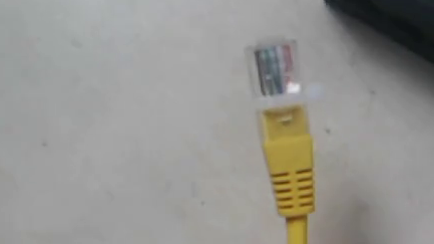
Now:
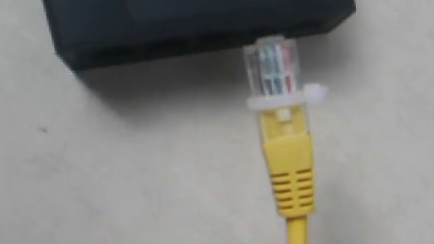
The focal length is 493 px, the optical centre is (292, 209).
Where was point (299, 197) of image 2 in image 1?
moved
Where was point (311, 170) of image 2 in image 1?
moved
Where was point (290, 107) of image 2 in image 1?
moved
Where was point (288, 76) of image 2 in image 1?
moved
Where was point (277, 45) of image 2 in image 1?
moved
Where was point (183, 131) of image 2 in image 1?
out of view
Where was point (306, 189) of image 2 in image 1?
moved
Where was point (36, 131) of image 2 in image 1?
[322, 130]
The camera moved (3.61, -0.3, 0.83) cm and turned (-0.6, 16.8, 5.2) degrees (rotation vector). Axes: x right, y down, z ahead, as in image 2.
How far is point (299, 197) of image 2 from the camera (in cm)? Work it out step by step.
Match in image 1: it moved, so can't triangulate
Depth ≈ 11.3 cm
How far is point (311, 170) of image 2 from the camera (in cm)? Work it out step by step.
Match in image 1: it moved, so can't triangulate
Depth ≈ 11.2 cm
